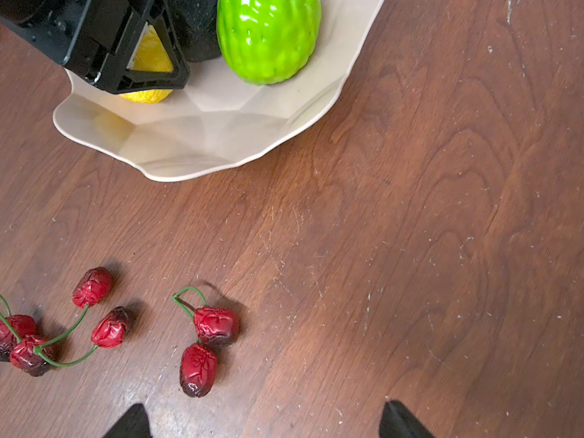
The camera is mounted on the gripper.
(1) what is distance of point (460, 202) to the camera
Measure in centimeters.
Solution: approx. 23.5cm
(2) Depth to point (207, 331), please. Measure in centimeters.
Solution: approx. 20.8cm
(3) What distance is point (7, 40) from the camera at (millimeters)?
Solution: approx. 354mm
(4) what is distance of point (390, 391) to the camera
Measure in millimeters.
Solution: approx. 205mm
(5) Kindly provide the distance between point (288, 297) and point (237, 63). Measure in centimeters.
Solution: approx. 16.1cm
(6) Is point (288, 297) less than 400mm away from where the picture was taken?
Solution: yes
